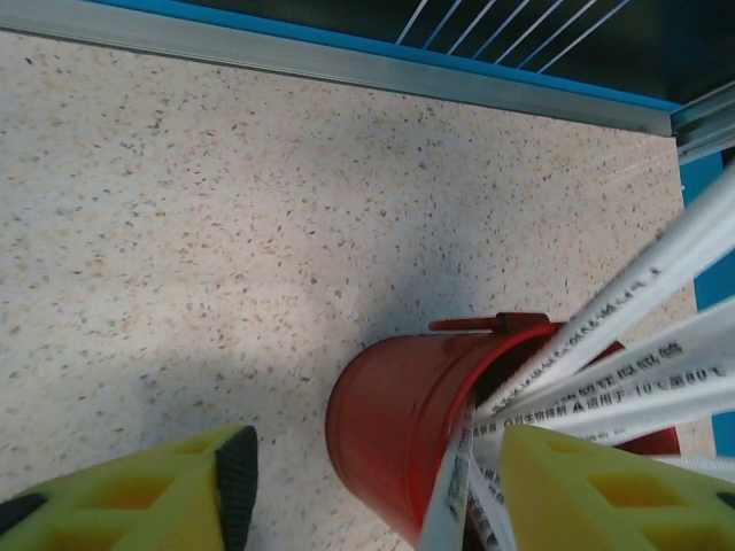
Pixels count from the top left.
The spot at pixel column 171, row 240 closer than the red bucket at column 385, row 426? Nope
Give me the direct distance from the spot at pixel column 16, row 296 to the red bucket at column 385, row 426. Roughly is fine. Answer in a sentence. In the real scene, the spot at pixel column 16, row 296 and the red bucket at column 385, row 426 are separated by 6 in, point to point.
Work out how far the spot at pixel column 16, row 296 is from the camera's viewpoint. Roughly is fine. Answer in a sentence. The z-distance from the camera to the spot at pixel column 16, row 296 is 7 in.
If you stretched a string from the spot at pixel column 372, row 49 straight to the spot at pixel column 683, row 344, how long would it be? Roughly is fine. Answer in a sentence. The distance of the spot at pixel column 372, row 49 from the spot at pixel column 683, row 344 is about 9 in.
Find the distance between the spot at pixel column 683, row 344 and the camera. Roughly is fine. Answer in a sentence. The spot at pixel column 683, row 344 has a depth from the camera of 5 in.
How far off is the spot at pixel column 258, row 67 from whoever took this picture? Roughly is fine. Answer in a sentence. The spot at pixel column 258, row 67 sits 10 in from the camera.
